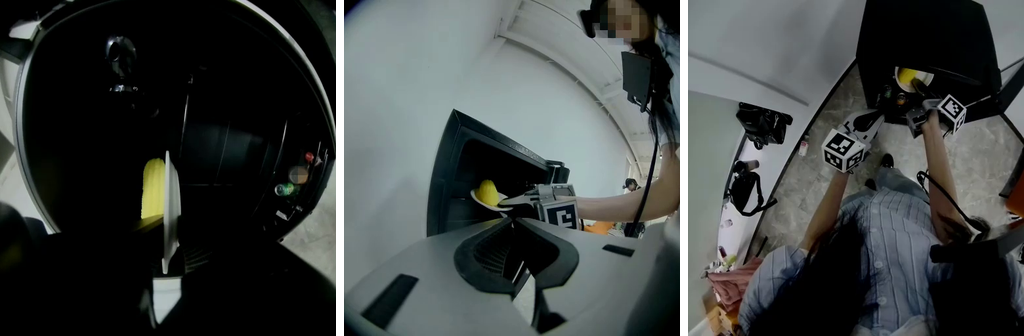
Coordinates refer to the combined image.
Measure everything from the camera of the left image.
Input: In this picture, how far from the camera is the surface at (x=255, y=135)? In millimetres, please. Return JSON.
Output: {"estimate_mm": 322}
Input: What is the Euclidean distance between the surface at (x=186, y=132) and the surface at (x=239, y=156)? In millimetres, please. Return JSON.
Output: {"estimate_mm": 251}
Input: Say how far the surface at (x=226, y=163) is from the surface at (x=237, y=159). In millimetres, please. Return JSON.
Output: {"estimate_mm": 55}
Input: distance camera the surface at (x=186, y=132)
In millimetres, please. Return JSON.
Output: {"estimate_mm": 326}
Input: At what distance from the camera does the surface at (x=250, y=133) appear? In millimetres, please. Return JSON.
Output: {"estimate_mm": 323}
Input: Can you measure the surface at (x=255, y=135) to the surface at (x=250, y=133)? In millimetres, please. Return JSON.
Output: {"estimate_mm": 27}
